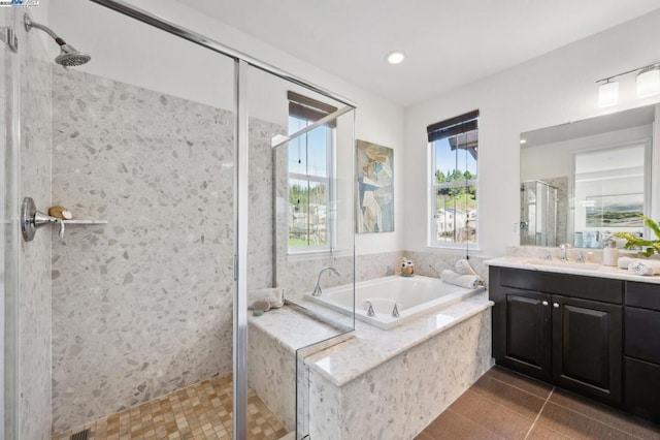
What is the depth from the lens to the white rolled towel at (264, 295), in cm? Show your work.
Opposite edges: (247, 298), (284, 298)
Physical size across the line of sight ≈ 21.8 cm
Size in the image = 284 - 247 = 37 px
Focal length ≈ 260 px
Depth = focal length · physical size / size in the image = 260 · 21.8 / 37 = 153.2 cm
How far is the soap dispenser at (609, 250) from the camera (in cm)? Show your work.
Opposite edges: (611, 238), (610, 266)
Physical size across the line of sight ≈ 20.4 cm
Size in the image = √((611 - 610)² + (266 - 238)²) = 28 px
Depth = focal length · physical size / size in the image = 260 · 20.4 / 28 = 189.4 cm
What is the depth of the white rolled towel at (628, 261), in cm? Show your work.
Opposite edges: (618, 257), (640, 260)
Physical size across the line of sight ≈ 15.2 cm
Size in the image = √((640 - 618)² + (260 - 257)²) = 22 px
Depth = focal length · physical size / size in the image = 260 · 15.2 / 22 = 179.6 cm
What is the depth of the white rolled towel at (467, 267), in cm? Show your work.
Opposite edges: (454, 270), (477, 272)
Physical size across the line of sight ≈ 24.1 cm
Size in the image = √((477 - 454)² + (272 - 270)²) = 23 px
Depth = focal length · physical size / size in the image = 260 · 24.1 / 23 = 272.4 cm
